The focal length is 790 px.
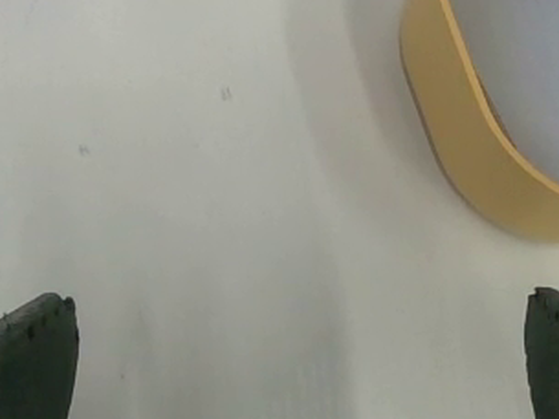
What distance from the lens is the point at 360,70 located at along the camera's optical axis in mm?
239

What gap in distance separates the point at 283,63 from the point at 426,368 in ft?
0.32

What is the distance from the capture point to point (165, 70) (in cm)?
23.0

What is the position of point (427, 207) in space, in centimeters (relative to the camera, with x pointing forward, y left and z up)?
(22.9, -4.3, 0.1)

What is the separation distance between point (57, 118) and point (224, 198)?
51mm

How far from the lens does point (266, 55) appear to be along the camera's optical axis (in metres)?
0.24

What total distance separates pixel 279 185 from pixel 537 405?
106mm

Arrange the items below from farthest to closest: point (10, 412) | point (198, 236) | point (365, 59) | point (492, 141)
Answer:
point (365, 59) → point (198, 236) → point (492, 141) → point (10, 412)

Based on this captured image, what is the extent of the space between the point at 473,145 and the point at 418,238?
0.112 ft

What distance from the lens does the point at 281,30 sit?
0.783 feet

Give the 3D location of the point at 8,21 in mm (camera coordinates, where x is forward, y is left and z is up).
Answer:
(227, 77, 54)

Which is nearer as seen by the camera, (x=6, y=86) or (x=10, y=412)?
(x=10, y=412)

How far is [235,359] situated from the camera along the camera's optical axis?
209mm

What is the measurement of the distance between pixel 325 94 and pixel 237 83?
0.03 metres

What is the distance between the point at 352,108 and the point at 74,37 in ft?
0.27

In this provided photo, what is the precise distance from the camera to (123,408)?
0.20m

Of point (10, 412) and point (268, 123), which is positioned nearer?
point (10, 412)

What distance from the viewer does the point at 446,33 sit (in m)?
0.20

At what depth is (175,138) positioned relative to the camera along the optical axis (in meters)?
0.22

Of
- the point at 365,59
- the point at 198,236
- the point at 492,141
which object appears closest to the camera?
the point at 492,141

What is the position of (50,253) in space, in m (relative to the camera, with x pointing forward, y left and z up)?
(0.210, 0.060, -0.012)

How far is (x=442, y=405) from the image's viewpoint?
21.3 centimetres
